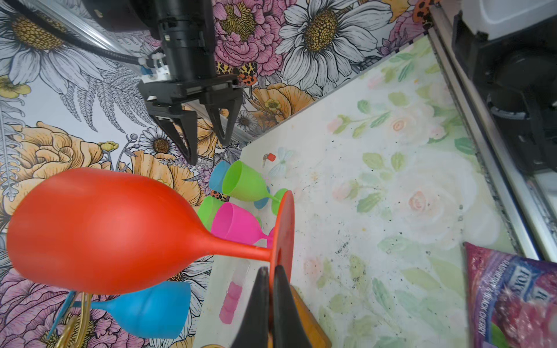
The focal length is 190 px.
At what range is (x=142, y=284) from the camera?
10.1 cm

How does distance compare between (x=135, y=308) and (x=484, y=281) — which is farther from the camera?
(x=135, y=308)

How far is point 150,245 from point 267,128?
824 mm

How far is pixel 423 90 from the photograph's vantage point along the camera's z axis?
0.380 metres

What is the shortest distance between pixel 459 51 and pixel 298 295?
429 millimetres

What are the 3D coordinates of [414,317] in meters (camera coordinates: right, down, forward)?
(0.189, 0.186, 0.259)

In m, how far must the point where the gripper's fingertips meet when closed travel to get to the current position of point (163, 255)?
0.056

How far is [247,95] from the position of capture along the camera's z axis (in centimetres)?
75.5

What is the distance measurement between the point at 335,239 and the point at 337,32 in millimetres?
500

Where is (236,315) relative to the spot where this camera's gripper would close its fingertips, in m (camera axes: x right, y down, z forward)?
(-0.091, 0.300, 0.402)

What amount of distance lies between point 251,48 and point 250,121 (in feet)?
1.024

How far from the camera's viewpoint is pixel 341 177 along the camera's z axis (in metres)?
0.438

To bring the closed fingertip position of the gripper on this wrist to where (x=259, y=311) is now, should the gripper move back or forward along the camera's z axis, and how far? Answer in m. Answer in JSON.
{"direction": "back", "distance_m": 0.027}

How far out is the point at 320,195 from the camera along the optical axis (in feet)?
1.510

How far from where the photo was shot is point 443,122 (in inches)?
13.07

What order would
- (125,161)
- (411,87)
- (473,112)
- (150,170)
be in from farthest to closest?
(150,170) > (125,161) > (411,87) > (473,112)

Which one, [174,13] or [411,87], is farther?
[411,87]

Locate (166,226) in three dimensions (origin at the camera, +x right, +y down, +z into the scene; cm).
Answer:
(-5.4, 2.8, 10.0)

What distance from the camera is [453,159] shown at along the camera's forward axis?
30.0 cm

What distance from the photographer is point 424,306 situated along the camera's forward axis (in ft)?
0.844

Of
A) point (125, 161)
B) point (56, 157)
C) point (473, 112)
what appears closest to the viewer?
point (473, 112)

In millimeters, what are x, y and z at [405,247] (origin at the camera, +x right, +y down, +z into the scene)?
(202, 113, 299)

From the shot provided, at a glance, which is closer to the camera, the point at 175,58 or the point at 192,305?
the point at 175,58

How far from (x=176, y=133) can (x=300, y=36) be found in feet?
1.545

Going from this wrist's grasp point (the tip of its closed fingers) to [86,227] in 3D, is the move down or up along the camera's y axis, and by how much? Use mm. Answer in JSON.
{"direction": "up", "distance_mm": 24}

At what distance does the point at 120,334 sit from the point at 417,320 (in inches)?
26.41

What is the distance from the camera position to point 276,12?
51.3cm
